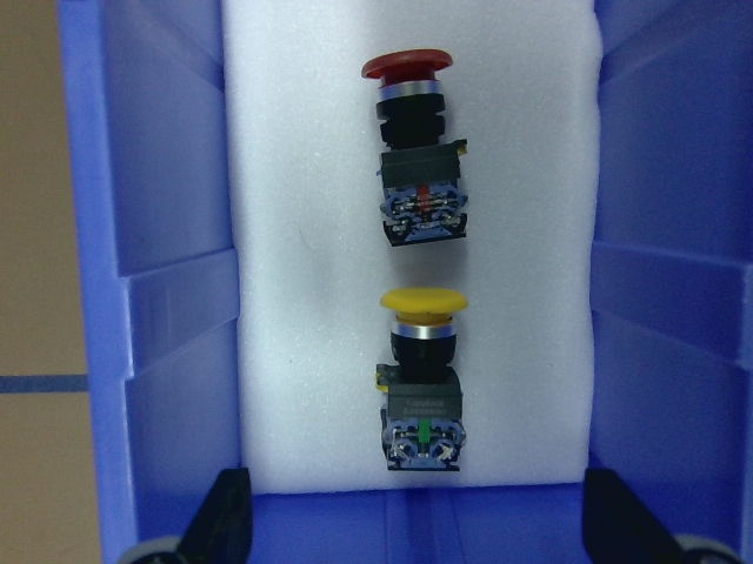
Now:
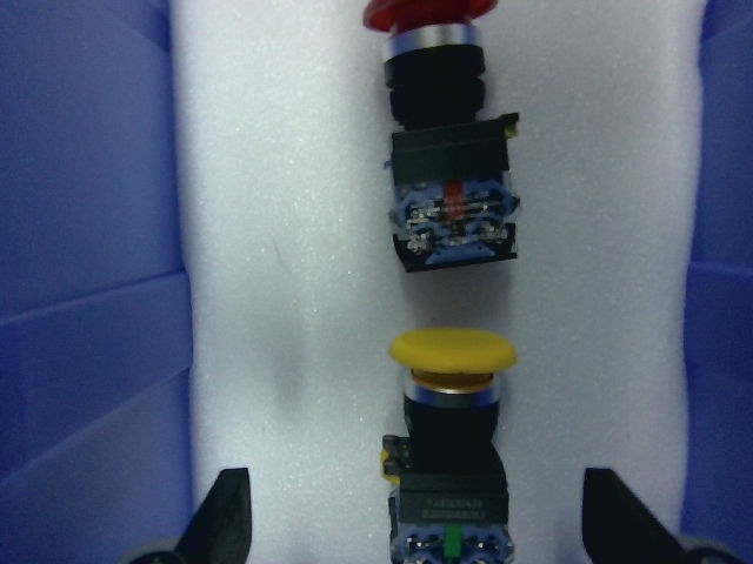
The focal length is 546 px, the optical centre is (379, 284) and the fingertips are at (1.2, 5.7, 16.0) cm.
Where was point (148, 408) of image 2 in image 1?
[209, 346]
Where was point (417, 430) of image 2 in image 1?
[399, 355]
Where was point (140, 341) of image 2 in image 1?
[207, 296]
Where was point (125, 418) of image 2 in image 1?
[193, 352]
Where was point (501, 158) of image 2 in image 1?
[455, 169]
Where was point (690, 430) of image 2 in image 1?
[595, 361]
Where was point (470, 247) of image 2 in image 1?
[434, 229]
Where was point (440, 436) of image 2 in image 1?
[415, 358]
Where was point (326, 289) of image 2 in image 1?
[335, 260]
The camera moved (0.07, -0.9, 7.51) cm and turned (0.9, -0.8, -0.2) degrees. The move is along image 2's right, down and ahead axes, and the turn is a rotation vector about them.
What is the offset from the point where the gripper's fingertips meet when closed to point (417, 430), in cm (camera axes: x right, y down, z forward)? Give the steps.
In image 1: (399, 355)
Lens distortion: small
Without the rotation = (399, 355) rotated by (-0.9, 0.8, 0.2) degrees = (406, 364)
Shift in y = 364 - 430 = -66 px
Pixels from centre = 364 - 284 = 80 px
Depth = (focal length · move down - pixels from centre · move ahead) / shift = (546 · (-0.9) - 80 · 7.51) / (-66) = (-491.4 - 600.8) / (-66) = -1092.2 / (-66) = 16.5 cm
Right of the camera = (x - centre x) · depth / focal length = (417 - 379) · 16.5 / 546 = 1.1 cm
Down from the camera = (y - centre y) · depth / focal length = (430 - 284) · 16.5 / 546 = 4.4 cm
Offset = (right, down, depth) - fingertips = (1.1, 4.4, 16.5) - (1.2, 5.7, 16.0) = (-0.1, -1.3, 0.5) cm
Would the fingertips close on that exact spot? maybe
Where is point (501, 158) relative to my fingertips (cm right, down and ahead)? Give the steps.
In image 1: (455, 169)
Lens distortion: small
Without the rotation = (455, 169) rotated by (-0.9, 0.8, 0.2) degrees = (463, 178)
Shift in x = 463 - 501 = -38 px
Pixels from centre = 463 - 379 = 84 px
Depth = (focal length · move right - pixels from centre · move ahead) / shift = (546 · 0.07 - 84 · 7.51) / (-38) = (38.22 - 630.84) / (-38) = -592.62 / (-38) = 15.6 cm
Right of the camera = (x - centre x) · depth / focal length = (501 - 379) · 15.6 / 546 = 3.5 cm
Down from the camera = (y - centre y) · depth / focal length = (158 - 284) · 15.6 / 546 = -3.6 cm
Offset = (right, down, depth) - fingertips = (3.5, -3.6, 15.6) - (1.2, 5.7, 16.0) = (2.3, -9.3, -0.4) cm
Would the fingertips close on that exact spot? no
